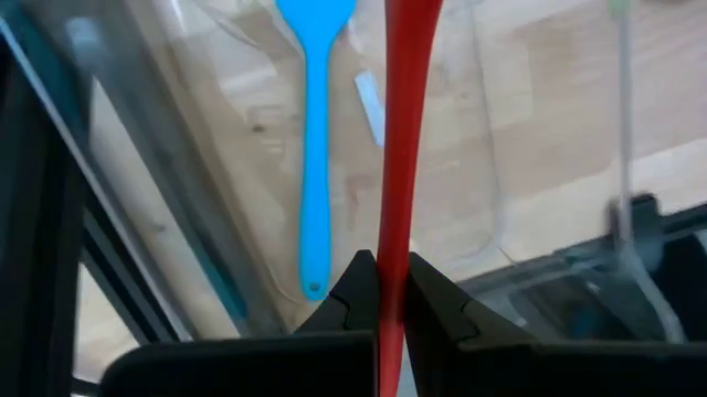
**Say the depth of pixel (658, 110). I need it in mm.**
~198 millimetres

**camera to pixel (323, 224) distance pls
I need it in mm.**
~193 millimetres

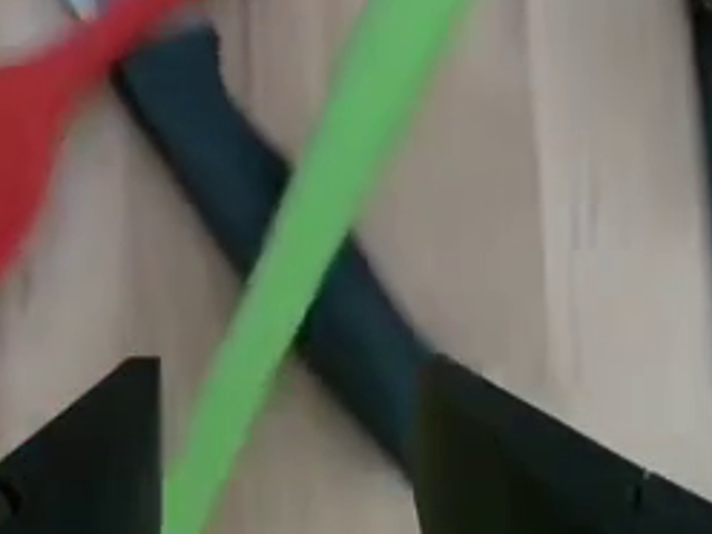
**Say the depth of pixel (99, 165). I need it in mm.**
~179 millimetres

**camera to pixel (584, 489) distance pls
I need it in mm.**
~77 millimetres

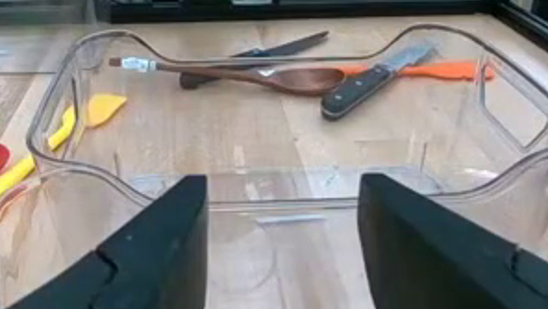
**Say the depth of pixel (76, 202). I need it in mm.**
~395 millimetres

**camera to pixel (286, 17) distance pls
I need it in mm.**
~739 millimetres

